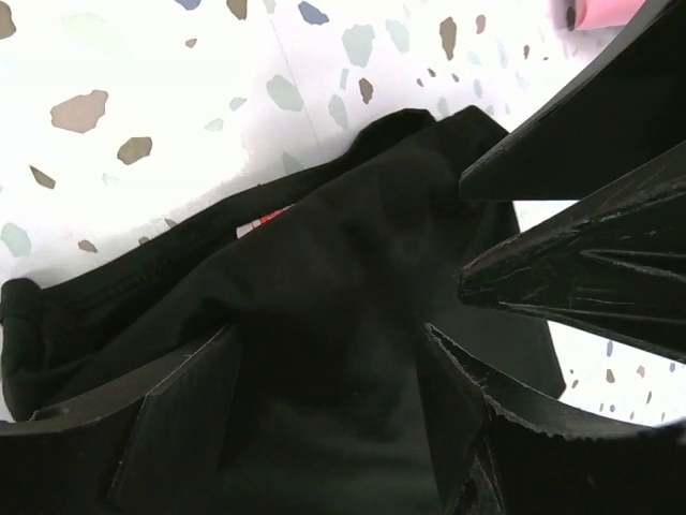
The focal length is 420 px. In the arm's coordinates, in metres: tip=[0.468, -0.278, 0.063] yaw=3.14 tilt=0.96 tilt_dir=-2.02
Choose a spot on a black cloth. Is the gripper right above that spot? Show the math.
Black cloth: at (329, 290)
Spot straight below the gripper: (298, 321)
Offset right in the image ≈ 0.014 m
Offset up in the image ≈ 0.012 m
Image right, in the arm's axes = (cos(yaw), sin(yaw)) = (cos(3.14), sin(3.14)) = (-1.000, 0.002)
Image up, in the arm's axes = (-sin(yaw), cos(yaw)) = (-0.002, -1.000)
Move = offset right · image right + offset up · image up = 0.014 · (-1.000, 0.002) + 0.012 · (-0.002, -1.000) = (-0.014, -0.012) m
New position = tip + move = (0.468, -0.278) + (-0.014, -0.012) = (0.454, -0.290) m
Length of the move = √((-0.014)² + (-0.012)²) = 0.018 m
Lined up (within 0.02 m)? 0.018 < 0.02, so yes
